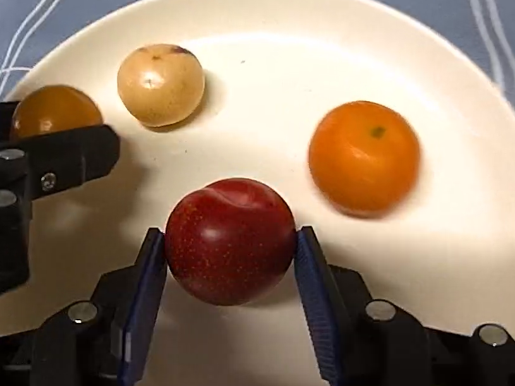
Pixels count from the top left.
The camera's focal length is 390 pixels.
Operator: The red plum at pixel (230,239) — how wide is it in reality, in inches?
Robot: 1.6
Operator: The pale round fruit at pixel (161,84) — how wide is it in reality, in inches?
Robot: 1.6
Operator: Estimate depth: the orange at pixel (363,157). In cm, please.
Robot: 12.9
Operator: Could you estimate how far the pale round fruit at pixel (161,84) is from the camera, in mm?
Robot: 164
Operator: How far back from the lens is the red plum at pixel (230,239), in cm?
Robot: 10.4
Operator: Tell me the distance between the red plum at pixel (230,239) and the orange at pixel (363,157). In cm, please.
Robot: 5.6
